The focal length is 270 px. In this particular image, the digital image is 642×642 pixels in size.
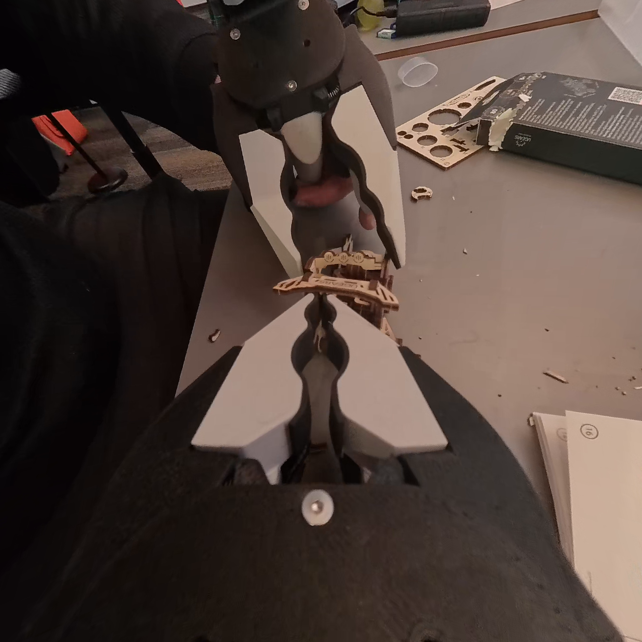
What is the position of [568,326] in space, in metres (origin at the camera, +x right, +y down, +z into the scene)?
(0.155, 0.004, 0.169)

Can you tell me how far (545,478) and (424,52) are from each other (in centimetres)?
53.2

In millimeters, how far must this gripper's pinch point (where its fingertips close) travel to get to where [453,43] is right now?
495

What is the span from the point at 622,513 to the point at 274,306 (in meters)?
0.211

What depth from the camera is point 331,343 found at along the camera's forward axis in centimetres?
10.7

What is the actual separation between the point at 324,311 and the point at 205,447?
7.6cm

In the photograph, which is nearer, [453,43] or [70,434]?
[70,434]

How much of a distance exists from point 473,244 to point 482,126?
0.431 ft

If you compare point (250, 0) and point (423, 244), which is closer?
point (250, 0)

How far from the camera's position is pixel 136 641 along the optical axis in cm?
3.6

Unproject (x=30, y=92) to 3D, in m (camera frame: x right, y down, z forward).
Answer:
(-0.270, -0.213, 0.251)

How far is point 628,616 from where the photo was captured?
0.105 m

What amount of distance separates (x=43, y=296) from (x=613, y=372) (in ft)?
1.164

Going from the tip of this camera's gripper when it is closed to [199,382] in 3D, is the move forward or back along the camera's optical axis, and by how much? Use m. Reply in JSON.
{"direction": "back", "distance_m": 0.072}

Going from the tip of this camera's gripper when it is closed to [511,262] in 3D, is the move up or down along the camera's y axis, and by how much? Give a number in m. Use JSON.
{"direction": "up", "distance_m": 0.028}

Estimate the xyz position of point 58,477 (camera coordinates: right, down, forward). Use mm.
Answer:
(-161, 96, 165)

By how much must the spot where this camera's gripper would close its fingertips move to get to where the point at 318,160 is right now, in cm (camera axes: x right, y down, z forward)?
(-0.2, -9.5, 3.2)

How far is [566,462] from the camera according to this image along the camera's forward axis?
130 millimetres

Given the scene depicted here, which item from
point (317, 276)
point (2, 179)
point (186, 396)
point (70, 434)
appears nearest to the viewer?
point (186, 396)

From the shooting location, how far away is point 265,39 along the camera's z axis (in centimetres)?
14.9

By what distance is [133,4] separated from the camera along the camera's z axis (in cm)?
21.0

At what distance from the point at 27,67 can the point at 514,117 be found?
1.404 ft

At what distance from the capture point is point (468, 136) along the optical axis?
0.273 meters

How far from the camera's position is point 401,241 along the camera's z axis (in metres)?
0.159

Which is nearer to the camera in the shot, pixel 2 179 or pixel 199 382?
pixel 199 382

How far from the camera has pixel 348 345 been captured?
95 mm

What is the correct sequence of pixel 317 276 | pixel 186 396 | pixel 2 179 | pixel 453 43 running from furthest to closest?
pixel 453 43 → pixel 2 179 → pixel 317 276 → pixel 186 396
